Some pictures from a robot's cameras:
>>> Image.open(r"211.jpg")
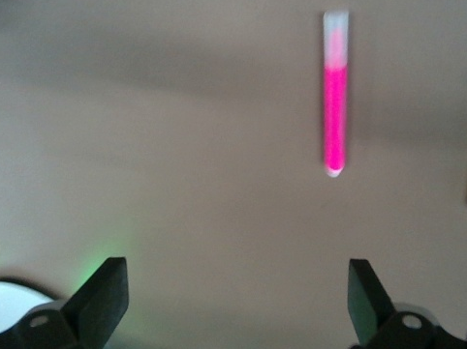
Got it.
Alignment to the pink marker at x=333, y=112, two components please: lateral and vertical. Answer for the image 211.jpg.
right by 6.3 cm, up by 7.3 cm
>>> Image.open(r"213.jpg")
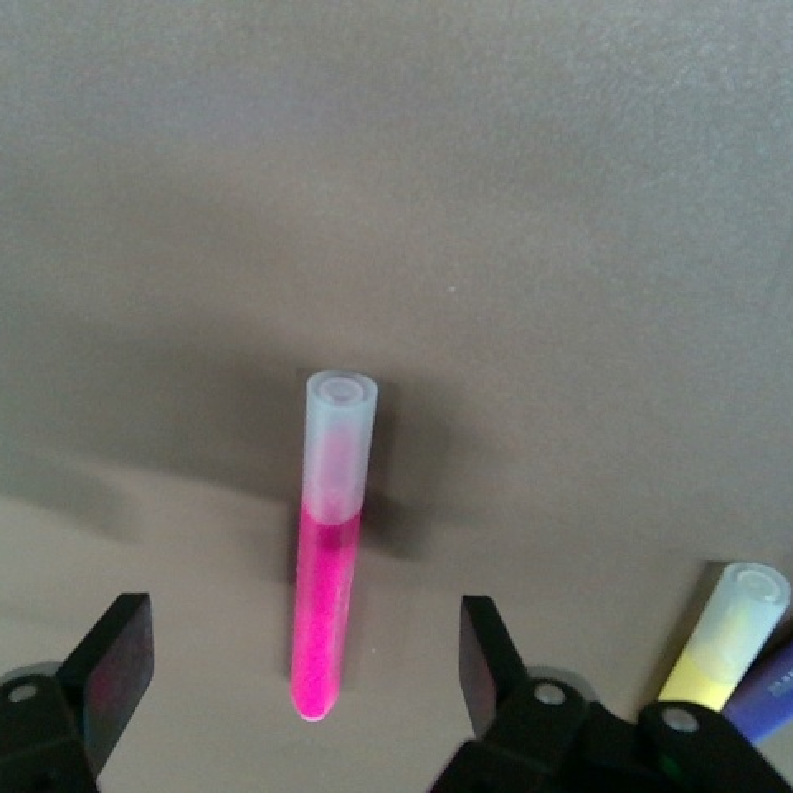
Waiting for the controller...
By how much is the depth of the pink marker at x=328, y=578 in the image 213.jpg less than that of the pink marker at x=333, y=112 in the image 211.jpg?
10.6 cm
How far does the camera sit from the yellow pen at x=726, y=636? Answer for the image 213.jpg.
16.9 cm
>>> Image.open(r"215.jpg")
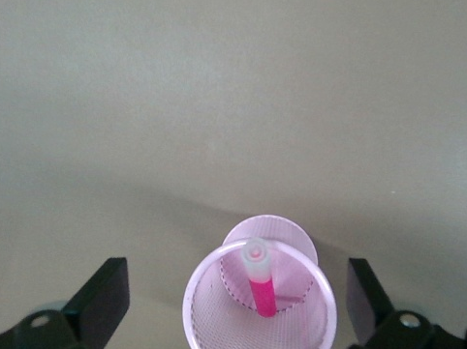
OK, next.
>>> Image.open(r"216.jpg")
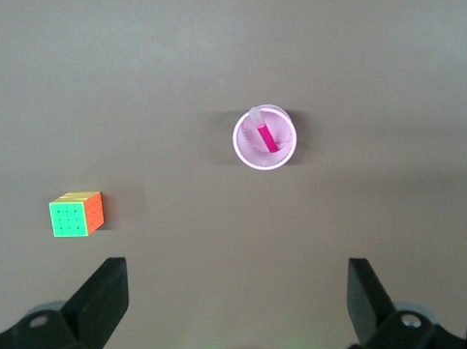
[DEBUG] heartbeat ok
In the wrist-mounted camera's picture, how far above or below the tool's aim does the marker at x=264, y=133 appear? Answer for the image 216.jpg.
up by 3.7 cm
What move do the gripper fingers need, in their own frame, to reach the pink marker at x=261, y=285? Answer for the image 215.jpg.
right by 1.0 cm, down by 2.8 cm, forward by 5.3 cm
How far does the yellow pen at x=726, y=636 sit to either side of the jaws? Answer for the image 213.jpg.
right by 11.2 cm
